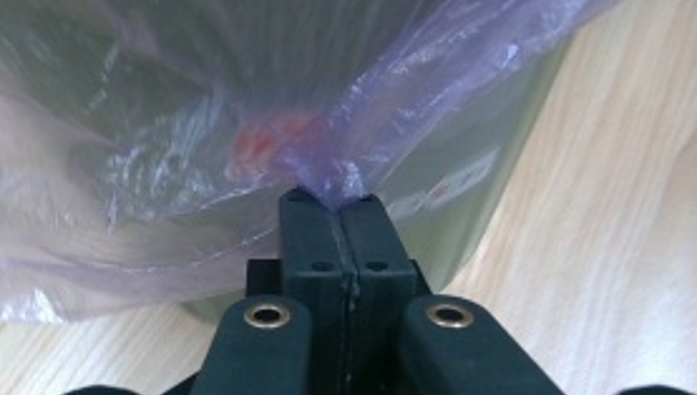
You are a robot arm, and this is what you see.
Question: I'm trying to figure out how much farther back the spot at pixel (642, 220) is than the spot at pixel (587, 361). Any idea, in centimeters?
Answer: 3.8 cm.

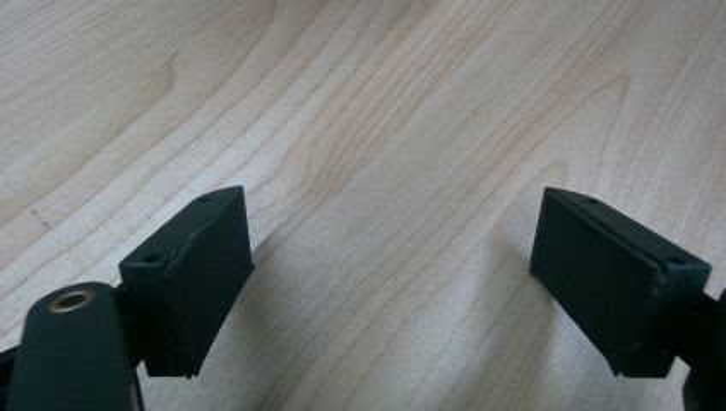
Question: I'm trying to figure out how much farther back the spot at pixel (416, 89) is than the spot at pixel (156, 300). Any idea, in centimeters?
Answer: 6.9 cm.

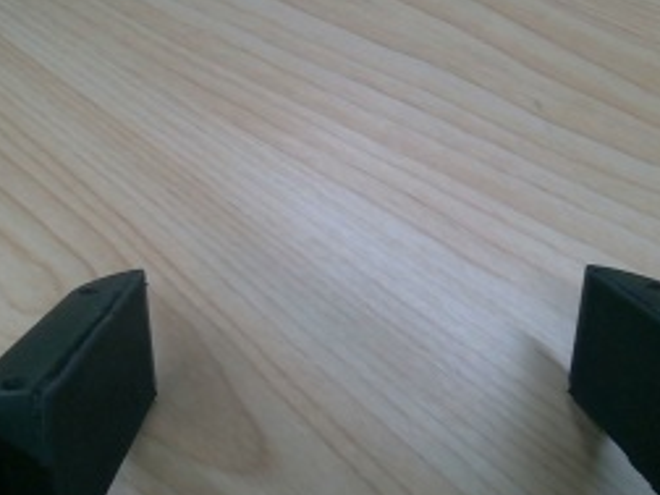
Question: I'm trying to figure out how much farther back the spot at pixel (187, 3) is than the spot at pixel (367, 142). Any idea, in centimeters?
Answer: 2.5 cm.

